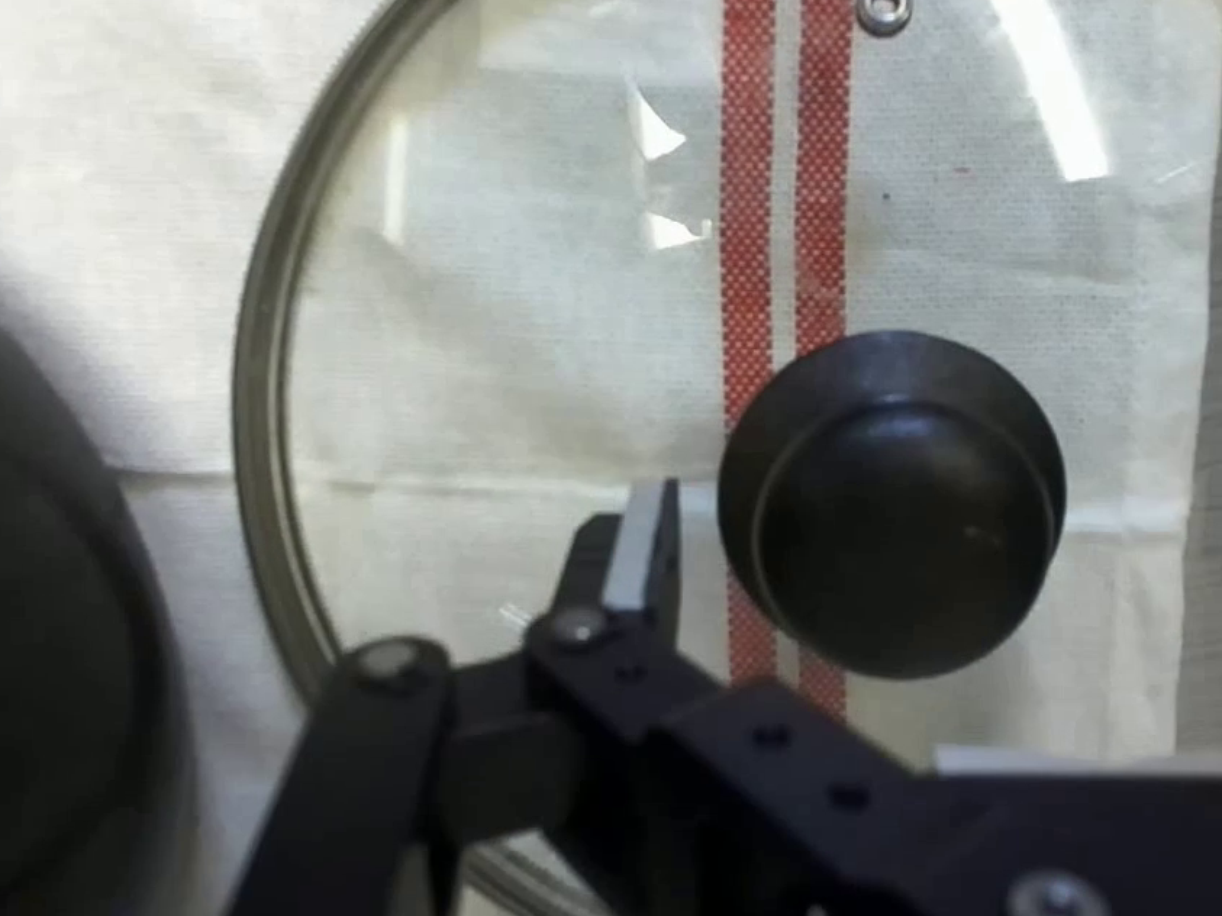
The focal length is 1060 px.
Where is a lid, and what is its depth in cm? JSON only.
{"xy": [1037, 118], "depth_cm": 19.9}
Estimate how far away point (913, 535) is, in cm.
15.7
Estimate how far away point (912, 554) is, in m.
0.158
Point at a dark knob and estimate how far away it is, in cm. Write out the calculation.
Location: (889, 473)
Opposite edges: (745, 410), (1039, 587)
Size in pixels = √((1039 − 745)² + (587 − 410)²) = 343 px
Physical size ≈ 5.3 cm
Depth = focal length × physical size / size in pixels = 1060 × 5.3 / 343 = 16.4 cm
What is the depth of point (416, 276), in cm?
20.9
